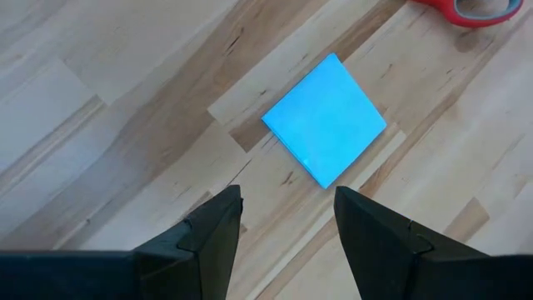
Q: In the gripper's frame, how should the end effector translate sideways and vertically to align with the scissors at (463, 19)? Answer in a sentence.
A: The alignment correction needed for the scissors at (463, 19) in the tool frame is 16.1cm right and 8.5cm up.
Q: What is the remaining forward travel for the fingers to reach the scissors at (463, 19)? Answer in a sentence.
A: The approach depth from the fingertips to the scissors at (463, 19) is about 16.4cm.
